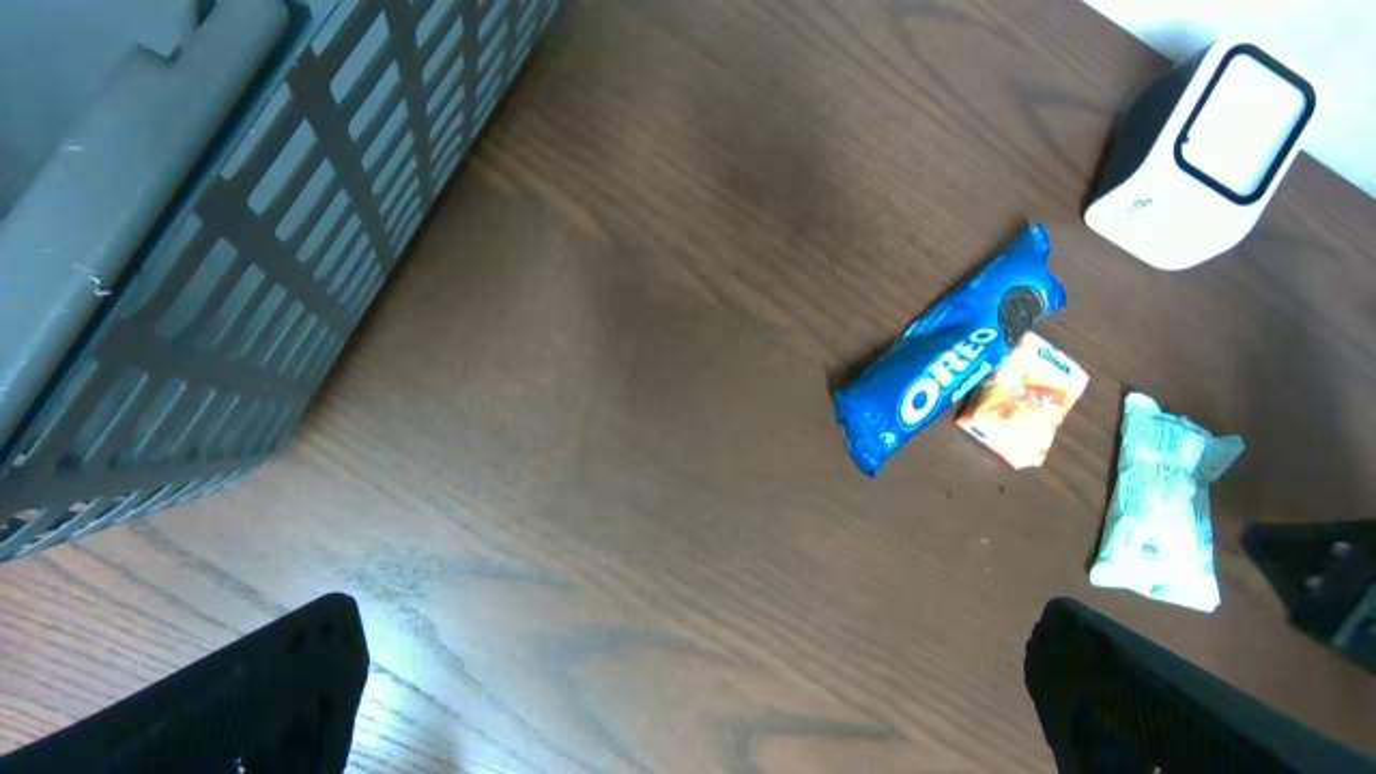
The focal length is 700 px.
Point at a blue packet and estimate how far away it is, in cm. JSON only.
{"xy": [953, 345], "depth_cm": 41.1}
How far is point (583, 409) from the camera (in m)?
0.392
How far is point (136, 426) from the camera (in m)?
0.183
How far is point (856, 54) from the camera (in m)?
0.463
